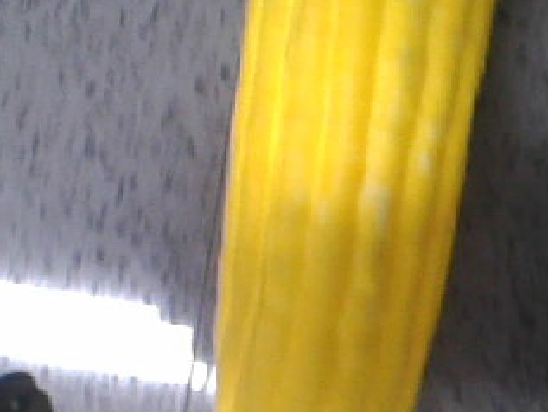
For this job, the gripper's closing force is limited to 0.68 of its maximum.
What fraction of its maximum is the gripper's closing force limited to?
0.68 of its maximum
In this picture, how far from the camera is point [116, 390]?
21.0 cm.
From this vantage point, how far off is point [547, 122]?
19.8 cm.
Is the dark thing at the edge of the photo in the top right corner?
No, the dark thing poking in at the edge is in the bottom left corner.
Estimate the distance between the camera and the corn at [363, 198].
15.8 cm.
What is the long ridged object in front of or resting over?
It is over a speckled grey surface.
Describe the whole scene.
A long yellow object with lengthwise ridges fills the middle of the view, with a speckled grey surface behind it. A bright white glare shows at the lower left, and part of something dark pokes in at the bottom left corner. The picture is rather blurry.
